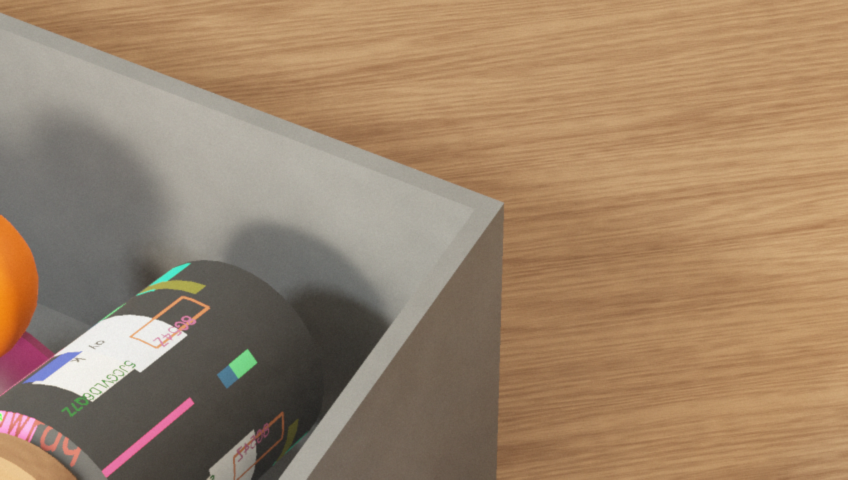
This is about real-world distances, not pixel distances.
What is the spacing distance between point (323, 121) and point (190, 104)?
240 mm

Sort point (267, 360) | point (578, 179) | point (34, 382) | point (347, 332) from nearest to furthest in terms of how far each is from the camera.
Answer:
point (34, 382) → point (267, 360) → point (347, 332) → point (578, 179)

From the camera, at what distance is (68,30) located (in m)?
1.000

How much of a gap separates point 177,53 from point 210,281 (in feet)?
1.054

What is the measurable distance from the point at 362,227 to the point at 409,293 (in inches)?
1.29

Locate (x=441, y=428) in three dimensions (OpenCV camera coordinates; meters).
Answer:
(0.006, 0.068, 0.701)

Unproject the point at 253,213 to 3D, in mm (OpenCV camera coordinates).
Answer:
(-65, -10, 740)

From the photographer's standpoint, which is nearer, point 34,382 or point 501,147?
point 34,382

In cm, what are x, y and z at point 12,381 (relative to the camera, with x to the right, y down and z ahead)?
(-15.7, 5.4, 73.7)

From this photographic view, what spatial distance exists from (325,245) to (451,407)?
80mm

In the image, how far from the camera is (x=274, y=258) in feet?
2.470

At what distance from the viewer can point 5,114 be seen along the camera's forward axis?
2.556ft

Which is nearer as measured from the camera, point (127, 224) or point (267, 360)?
point (267, 360)

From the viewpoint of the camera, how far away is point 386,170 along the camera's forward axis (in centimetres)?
68.6

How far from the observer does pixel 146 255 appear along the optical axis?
2.615 feet

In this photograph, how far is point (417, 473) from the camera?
694mm

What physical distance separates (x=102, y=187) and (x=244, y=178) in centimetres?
8.1

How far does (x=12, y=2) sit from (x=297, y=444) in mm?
335

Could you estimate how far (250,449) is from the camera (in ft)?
2.179

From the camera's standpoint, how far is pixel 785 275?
87.8cm

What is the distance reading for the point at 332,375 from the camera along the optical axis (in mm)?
788

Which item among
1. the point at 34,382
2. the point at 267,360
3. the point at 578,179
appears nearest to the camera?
the point at 34,382
